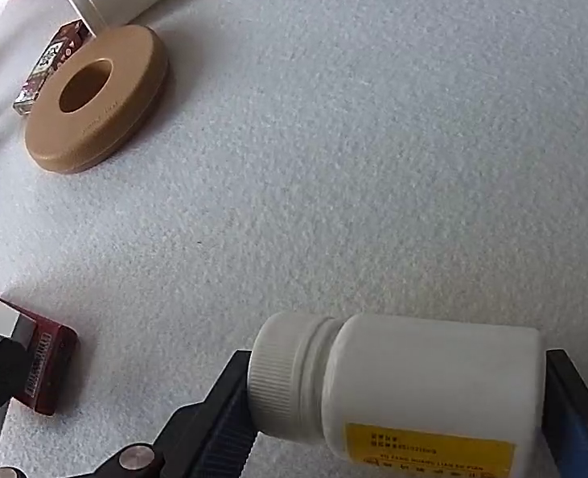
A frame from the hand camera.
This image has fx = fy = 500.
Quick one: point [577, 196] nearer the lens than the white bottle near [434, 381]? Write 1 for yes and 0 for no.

0

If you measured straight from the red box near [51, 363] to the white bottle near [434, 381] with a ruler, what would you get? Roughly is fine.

5 inches

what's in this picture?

A gripper's view of a white bottle on its side over a light grey surface, with a tan ring and a couple of small boxes off to the left.

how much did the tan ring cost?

Can't tell the price from a photo.

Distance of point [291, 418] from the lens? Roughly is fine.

4 inches

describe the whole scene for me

A white plastic bottle with a ribbed cap and a yellow label lies on its side between dark gripper fingers at the bottom. The surface is pale grey, with a tan ring at the upper left and a small patterned box next to it. Part of a dark red box shows at the left edge.

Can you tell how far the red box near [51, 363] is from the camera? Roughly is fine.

6 inches

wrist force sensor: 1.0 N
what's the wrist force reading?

It reads 1.0 N.

